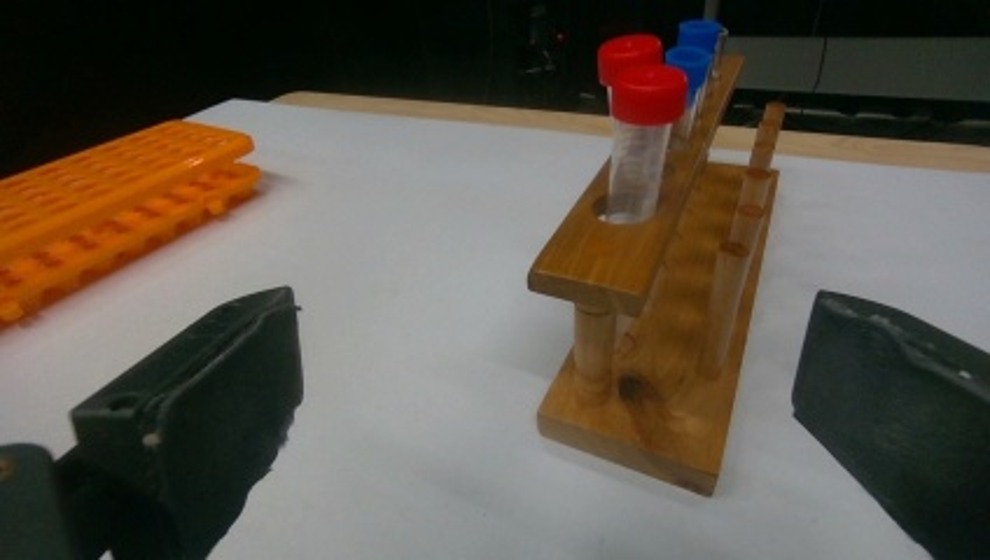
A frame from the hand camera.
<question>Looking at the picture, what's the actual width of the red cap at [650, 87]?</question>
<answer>2.0 cm</answer>
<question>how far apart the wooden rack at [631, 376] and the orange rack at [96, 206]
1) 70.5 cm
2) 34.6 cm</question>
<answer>2</answer>
